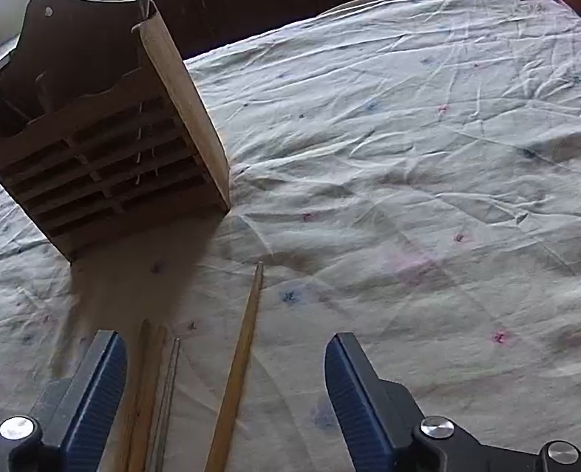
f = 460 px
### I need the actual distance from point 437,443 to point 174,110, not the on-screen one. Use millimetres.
235 millimetres.

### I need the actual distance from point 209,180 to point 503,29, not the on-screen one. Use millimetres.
314 millimetres.

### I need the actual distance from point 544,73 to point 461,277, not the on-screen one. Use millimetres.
209 millimetres.

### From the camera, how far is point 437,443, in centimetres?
7.7 centimetres.

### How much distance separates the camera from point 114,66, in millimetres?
285 millimetres.

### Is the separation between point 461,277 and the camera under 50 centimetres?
Yep.

